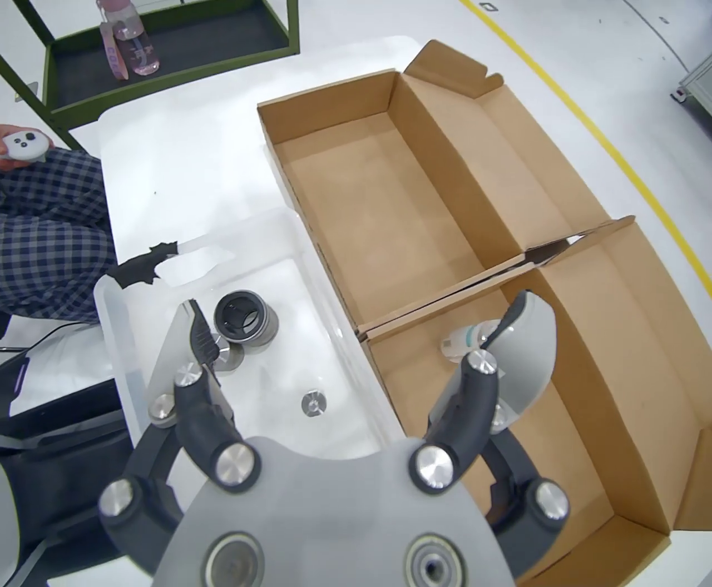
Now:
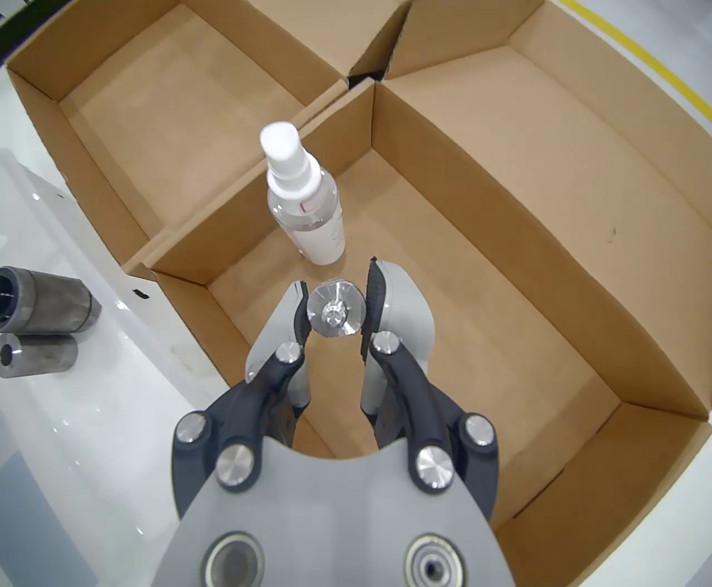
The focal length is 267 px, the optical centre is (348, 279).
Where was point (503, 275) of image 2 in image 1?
[566, 407]
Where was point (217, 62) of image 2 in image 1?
[408, 177]
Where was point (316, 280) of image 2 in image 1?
[446, 368]
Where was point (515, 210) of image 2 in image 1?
[598, 378]
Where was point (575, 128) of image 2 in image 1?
[633, 325]
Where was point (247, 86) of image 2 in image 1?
[427, 207]
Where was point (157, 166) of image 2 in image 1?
[348, 238]
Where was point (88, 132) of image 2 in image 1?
[295, 184]
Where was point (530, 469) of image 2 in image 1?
[551, 546]
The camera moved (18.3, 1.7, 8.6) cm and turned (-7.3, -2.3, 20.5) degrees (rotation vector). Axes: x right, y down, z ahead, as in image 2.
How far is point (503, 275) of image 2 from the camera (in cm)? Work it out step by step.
Match in image 1: (566, 407)
Lens distortion: too large to triangulate
Depth ≈ 22.4 cm
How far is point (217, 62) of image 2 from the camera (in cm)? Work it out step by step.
Match in image 1: (408, 177)
Lens distortion: too large to triangulate
Depth ≈ 28.5 cm
